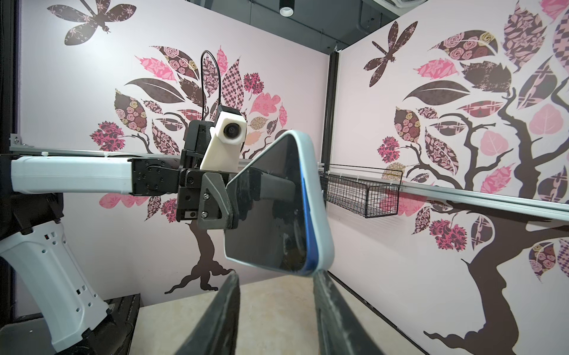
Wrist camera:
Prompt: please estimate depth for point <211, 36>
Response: ~71.5 centimeters.

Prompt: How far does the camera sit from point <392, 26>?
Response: ~68.9 centimeters.

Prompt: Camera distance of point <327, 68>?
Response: ~93.7 centimeters.

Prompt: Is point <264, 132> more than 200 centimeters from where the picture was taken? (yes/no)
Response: No.

